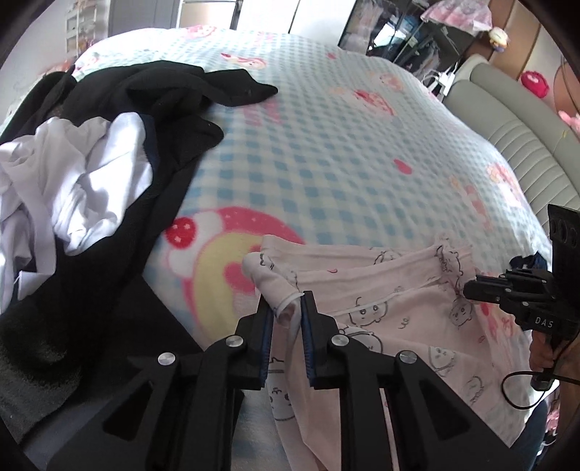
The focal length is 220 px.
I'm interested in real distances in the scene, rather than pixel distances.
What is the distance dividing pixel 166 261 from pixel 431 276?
240 millimetres

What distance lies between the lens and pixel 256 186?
8.16 inches

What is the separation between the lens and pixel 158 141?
0.503 feet

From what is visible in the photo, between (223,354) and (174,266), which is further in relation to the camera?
(174,266)

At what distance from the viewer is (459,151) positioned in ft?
1.540

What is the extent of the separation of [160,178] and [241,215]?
7.4cm

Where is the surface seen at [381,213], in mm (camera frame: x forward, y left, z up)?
(235, -110, 30)

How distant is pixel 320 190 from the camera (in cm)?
22.9

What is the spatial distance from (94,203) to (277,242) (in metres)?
0.136

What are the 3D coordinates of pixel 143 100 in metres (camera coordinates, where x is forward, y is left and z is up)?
(0.142, 0.127, 0.126)

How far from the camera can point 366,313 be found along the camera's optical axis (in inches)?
6.17

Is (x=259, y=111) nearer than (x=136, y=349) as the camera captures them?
No

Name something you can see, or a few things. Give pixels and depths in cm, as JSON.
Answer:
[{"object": "pink garment", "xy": [395, 315], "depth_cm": 16.0}, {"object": "bed", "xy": [326, 152], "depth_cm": 27.6}, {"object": "black clothes", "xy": [152, 94], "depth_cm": 15.2}]

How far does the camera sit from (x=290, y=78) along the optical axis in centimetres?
42.6

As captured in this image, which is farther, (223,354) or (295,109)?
(295,109)

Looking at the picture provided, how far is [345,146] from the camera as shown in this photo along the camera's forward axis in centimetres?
30.0

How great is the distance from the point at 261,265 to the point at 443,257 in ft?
0.653

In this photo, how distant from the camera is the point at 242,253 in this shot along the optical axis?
0.536ft
